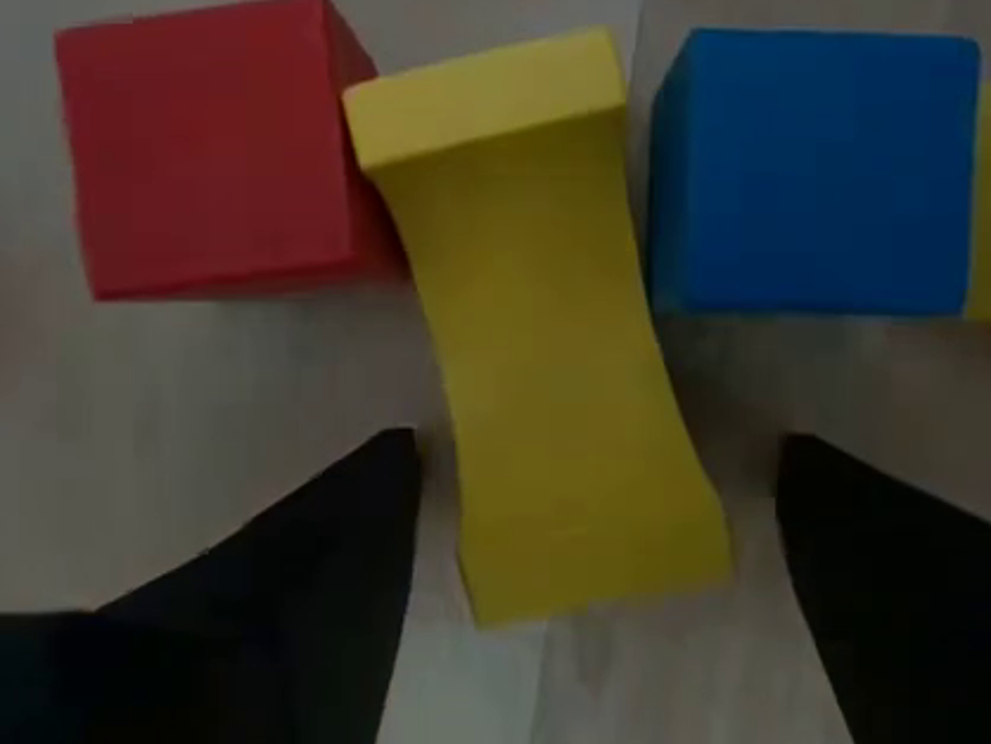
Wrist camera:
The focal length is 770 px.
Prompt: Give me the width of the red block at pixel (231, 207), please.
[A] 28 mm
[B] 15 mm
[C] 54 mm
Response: A

